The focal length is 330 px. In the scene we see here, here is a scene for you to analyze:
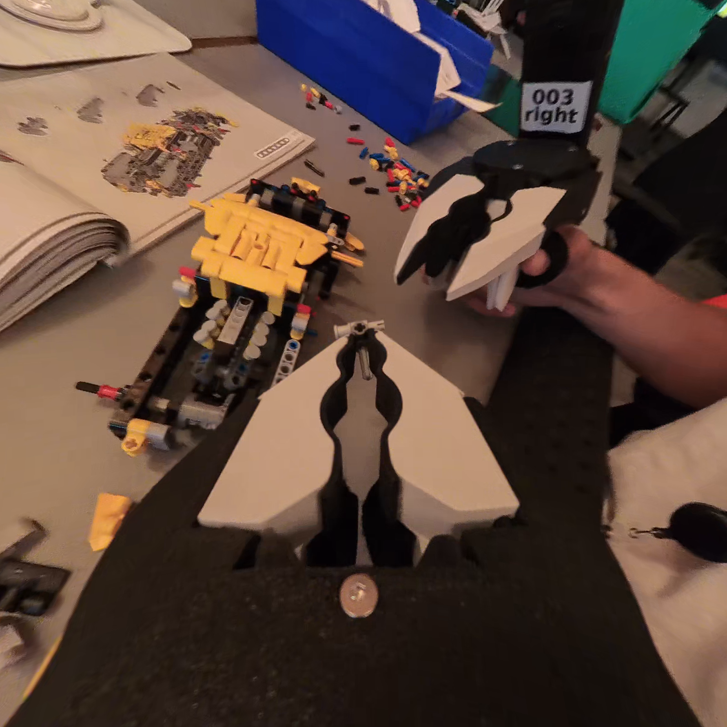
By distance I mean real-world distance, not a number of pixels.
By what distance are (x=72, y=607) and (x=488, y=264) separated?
0.234m

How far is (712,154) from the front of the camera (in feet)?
3.005

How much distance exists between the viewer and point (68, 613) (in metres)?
0.132

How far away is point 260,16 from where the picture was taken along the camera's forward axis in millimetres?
448

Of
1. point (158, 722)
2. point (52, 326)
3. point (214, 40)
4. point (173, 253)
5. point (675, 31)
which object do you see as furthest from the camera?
point (675, 31)

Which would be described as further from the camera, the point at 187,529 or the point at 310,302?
the point at 310,302

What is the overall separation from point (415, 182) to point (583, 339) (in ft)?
0.859

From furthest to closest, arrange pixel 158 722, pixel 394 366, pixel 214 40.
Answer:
1. pixel 214 40
2. pixel 394 366
3. pixel 158 722

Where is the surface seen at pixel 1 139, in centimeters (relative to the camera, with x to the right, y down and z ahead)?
(-25.6, -15.8, 23.7)

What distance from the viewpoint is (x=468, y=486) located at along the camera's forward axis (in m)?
0.070

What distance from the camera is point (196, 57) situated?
397 millimetres

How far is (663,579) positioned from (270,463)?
279 millimetres

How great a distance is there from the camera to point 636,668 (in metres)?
0.045

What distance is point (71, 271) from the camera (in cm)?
19.4

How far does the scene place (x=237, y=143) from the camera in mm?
330

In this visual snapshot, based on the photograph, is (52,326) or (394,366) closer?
(394,366)

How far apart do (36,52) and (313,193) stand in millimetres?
285

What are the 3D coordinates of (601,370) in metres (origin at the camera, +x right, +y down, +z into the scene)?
(0.220, 0.007, 0.300)

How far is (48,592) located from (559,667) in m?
0.183

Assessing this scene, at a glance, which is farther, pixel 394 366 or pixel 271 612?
pixel 394 366

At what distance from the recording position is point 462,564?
0.188 feet

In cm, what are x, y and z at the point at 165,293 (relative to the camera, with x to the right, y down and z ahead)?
(-13.1, -4.6, 22.1)

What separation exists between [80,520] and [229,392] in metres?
0.083
